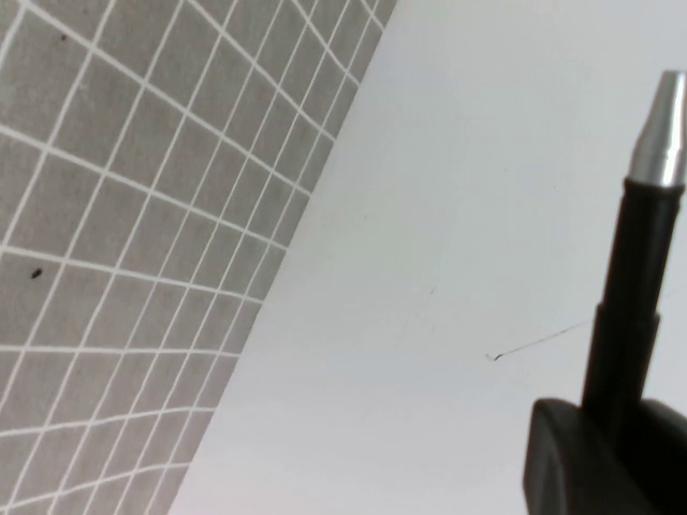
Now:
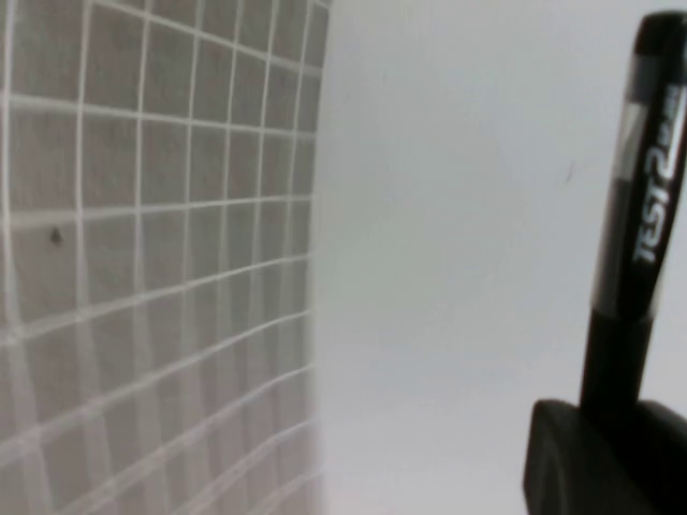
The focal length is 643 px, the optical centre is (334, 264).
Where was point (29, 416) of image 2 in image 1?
out of view
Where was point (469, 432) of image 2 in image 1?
out of view
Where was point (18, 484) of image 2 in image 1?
out of view
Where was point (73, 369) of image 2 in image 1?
out of view
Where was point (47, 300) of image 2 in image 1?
out of view
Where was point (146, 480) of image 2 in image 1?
out of view
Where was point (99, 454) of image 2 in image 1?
out of view
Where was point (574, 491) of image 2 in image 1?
on the gripper
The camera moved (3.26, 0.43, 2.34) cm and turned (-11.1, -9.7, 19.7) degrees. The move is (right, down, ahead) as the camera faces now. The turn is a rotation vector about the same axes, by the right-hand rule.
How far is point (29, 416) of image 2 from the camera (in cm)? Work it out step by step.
Same point in image 1: out of view, so can't triangulate
Estimated depth ≈ 29.6 cm
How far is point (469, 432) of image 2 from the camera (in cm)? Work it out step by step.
Same point in image 1: out of view, so can't triangulate
Estimated depth ≈ 46.0 cm
